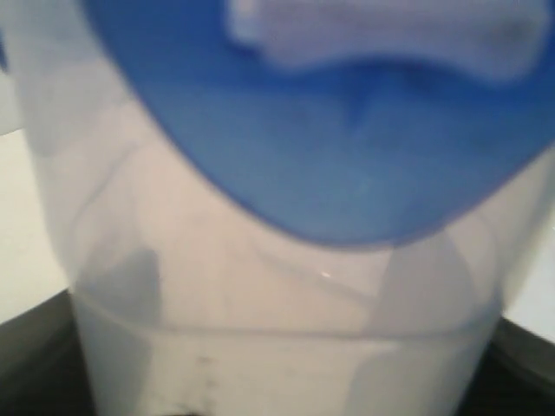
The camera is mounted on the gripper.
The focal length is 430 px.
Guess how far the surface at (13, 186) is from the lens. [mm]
338 mm
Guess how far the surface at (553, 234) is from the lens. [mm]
391 mm
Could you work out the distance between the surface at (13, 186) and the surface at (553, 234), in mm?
462 mm
